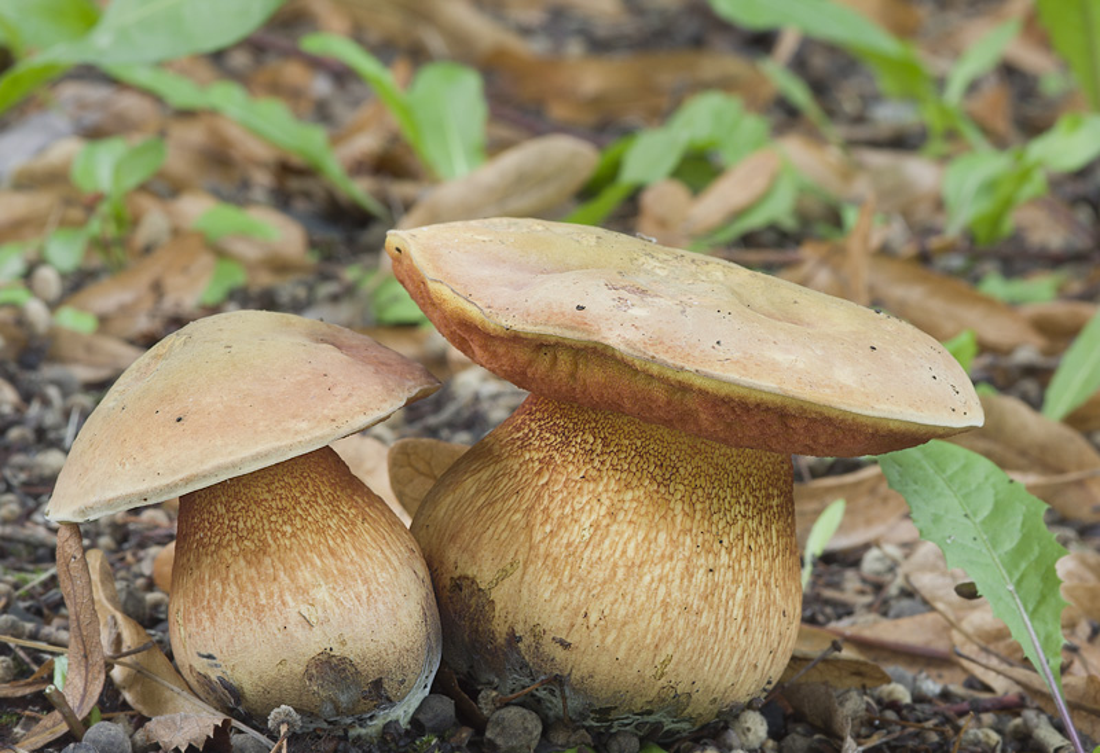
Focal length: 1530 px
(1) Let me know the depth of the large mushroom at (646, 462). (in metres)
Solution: 0.245
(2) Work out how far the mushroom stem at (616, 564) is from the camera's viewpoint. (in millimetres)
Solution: 240
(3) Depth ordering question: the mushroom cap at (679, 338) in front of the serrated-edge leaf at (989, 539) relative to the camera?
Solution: Yes
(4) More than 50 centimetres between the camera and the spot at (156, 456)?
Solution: No
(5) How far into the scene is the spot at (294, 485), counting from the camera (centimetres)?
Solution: 24.3
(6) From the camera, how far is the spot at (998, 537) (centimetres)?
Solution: 27.3
